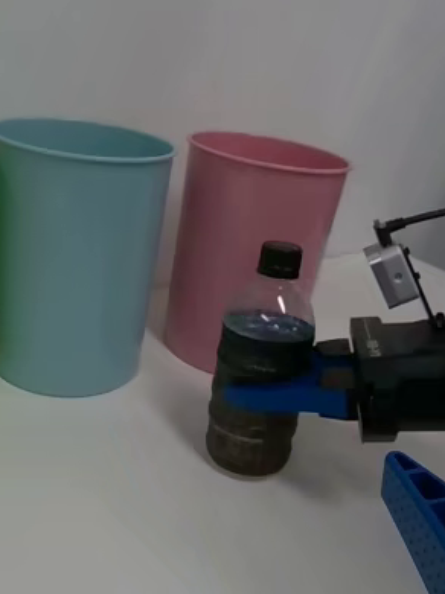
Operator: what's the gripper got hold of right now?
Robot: A dark bottle with a black cap
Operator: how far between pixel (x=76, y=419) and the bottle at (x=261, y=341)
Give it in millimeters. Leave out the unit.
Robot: 182
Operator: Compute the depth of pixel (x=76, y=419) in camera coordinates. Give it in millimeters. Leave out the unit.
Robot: 475
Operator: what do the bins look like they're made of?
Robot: Smooth plastic
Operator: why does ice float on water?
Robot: Ice floats because it is less dense than liquid water.
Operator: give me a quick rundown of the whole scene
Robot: Two open bins, one light blue and one pink, stand side by side on a white surface against a pale wall. In front of them, a black gripper with blue fingers reaches in from the right and holds a bottle of dark liquid. A blue object with openings in it is partly visible at the lower right.
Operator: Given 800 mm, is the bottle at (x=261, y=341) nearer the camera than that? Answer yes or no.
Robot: Yes
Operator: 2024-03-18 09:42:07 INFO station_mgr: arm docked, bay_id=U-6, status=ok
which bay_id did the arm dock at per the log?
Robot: The bay_id in the log is U-6.
